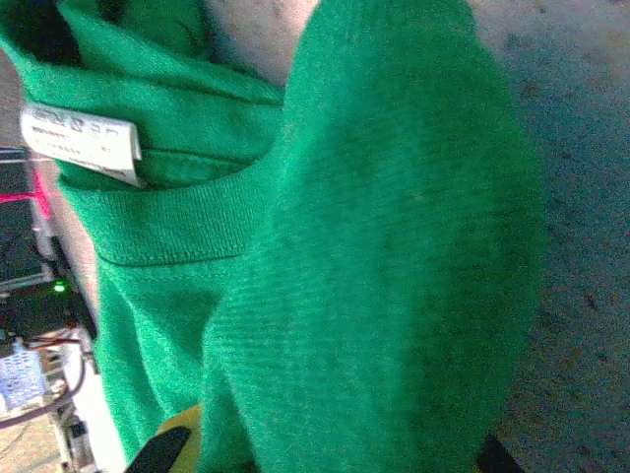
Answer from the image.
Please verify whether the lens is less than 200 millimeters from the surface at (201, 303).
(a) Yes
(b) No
(a) Yes
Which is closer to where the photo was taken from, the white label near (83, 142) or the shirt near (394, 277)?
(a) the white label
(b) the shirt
(b) the shirt
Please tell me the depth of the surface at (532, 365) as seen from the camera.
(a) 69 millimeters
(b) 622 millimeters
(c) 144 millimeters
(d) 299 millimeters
(a) 69 millimeters
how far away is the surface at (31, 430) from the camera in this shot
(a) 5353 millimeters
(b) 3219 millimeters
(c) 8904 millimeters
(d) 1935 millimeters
(b) 3219 millimeters
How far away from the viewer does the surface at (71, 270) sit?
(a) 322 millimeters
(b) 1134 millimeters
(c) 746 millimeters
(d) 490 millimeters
(d) 490 millimeters
